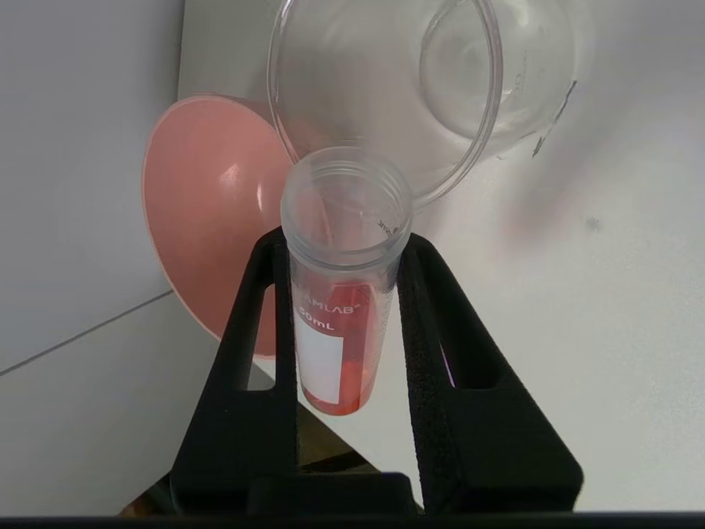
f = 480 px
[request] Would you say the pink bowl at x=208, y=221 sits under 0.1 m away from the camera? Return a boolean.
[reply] False
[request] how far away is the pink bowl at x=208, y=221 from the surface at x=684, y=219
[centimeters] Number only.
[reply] 25.6
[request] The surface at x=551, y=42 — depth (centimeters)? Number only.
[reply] 20.6
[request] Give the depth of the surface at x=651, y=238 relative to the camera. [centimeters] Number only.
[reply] 21.3
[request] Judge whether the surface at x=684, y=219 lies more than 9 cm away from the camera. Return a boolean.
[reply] True
